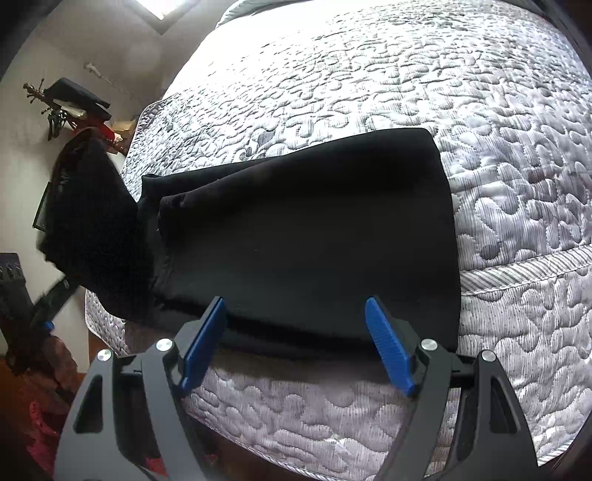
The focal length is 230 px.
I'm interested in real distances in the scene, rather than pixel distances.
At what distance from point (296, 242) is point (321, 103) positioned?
159 mm

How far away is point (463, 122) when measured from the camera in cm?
12.9

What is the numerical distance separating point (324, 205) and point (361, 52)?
0.786 ft

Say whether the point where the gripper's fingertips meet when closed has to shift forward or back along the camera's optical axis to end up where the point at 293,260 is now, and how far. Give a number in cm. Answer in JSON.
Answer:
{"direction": "forward", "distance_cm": 2.2}

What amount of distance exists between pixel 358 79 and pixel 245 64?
36.3cm

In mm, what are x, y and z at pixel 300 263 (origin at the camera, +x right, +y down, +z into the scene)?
(2, 13, 149)

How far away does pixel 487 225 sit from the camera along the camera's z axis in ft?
0.365

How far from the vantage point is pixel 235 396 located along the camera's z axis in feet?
0.496

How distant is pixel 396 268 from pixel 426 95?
16.6 cm

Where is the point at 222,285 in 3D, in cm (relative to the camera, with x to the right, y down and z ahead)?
(-5.9, 3.4, 17.1)

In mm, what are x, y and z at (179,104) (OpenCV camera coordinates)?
(-327, -385, 479)

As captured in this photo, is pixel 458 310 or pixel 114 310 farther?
pixel 114 310

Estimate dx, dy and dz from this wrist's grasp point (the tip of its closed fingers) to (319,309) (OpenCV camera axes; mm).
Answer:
(12, 4, 5)

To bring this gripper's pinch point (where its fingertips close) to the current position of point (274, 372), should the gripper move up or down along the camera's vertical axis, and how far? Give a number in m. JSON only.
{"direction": "down", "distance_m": 0.057}

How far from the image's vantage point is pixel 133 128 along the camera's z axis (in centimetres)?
159.2

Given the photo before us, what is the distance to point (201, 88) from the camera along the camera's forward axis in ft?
1.474

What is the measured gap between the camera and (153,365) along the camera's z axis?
58 mm

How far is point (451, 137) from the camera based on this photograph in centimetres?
13.2

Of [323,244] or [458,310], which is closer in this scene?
[458,310]

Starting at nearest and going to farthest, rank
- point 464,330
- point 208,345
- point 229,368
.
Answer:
1. point 208,345
2. point 464,330
3. point 229,368

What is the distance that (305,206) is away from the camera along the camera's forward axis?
0.155 meters

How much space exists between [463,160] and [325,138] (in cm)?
12.0

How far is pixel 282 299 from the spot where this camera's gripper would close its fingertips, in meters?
0.020

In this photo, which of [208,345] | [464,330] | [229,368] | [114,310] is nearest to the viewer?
[208,345]

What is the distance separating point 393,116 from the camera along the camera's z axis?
0.162m

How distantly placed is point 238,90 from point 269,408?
438 millimetres

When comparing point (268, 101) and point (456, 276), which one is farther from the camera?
point (268, 101)
